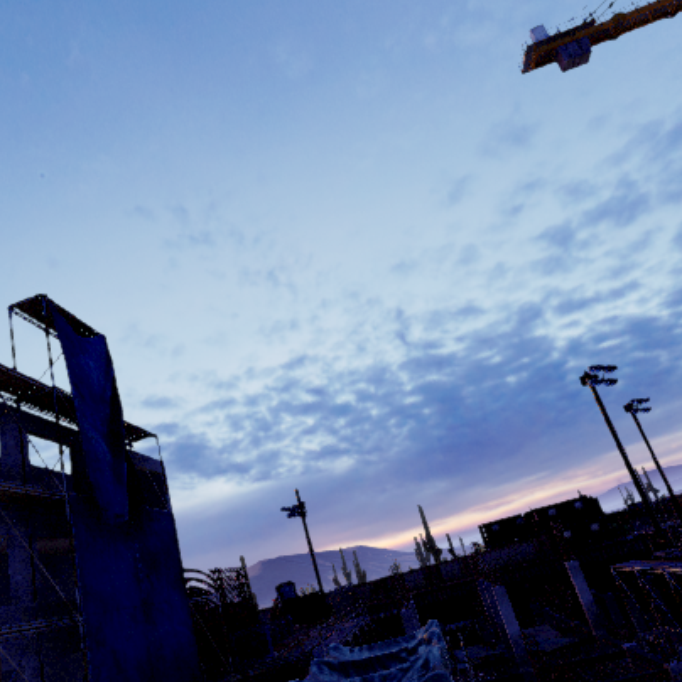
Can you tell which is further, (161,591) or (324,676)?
(161,591)

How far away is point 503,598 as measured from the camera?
27.4m

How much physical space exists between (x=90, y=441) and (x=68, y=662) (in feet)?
36.9

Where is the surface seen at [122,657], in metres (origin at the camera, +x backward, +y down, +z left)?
(-16.54, 10.72, 7.43)

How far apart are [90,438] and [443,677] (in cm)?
1712

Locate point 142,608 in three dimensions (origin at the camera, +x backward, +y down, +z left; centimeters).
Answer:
(-1883, 1016, 756)

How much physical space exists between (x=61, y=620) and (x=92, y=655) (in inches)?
61.8

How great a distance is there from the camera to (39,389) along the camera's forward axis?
1845 centimetres

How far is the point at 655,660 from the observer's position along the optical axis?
22949 millimetres

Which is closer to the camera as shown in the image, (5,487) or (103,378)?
(5,487)

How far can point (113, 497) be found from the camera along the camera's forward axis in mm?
18976

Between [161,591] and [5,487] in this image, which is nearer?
[5,487]

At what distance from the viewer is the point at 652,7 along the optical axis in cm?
6015

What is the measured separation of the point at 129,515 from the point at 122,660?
210 inches

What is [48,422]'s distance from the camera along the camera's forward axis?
20.2 metres

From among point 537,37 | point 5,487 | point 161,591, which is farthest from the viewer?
point 537,37

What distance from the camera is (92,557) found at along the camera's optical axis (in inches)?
667

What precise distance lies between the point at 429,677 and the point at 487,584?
2988cm

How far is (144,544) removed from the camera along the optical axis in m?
20.7

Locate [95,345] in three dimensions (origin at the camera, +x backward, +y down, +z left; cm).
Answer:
(-2224, 22, 1051)

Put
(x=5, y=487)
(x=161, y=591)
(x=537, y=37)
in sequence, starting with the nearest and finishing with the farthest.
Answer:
(x=5, y=487), (x=161, y=591), (x=537, y=37)

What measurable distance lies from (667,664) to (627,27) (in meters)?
61.7

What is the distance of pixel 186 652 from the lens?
20.8m
